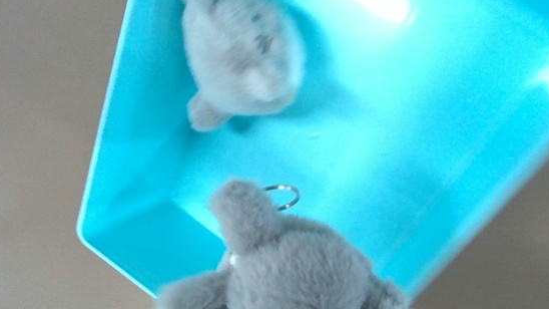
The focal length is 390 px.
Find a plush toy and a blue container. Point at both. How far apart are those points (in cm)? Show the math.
Plush toy: at (243, 44), depth ~ 23.9 cm
Blue container: at (452, 73), depth ~ 27.8 cm
Difference across the image ~ 14.3 cm
Depth difference = 27.8 - 23.9 = 3.9 cm
Straight-line distance = sqrt(difference across the image**2 + depth difference**2) = sqrt(14.3**2 + 3.9**2) = 14.8 cm
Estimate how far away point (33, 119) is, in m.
0.440
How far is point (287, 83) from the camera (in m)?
0.253
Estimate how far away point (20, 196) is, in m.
0.499
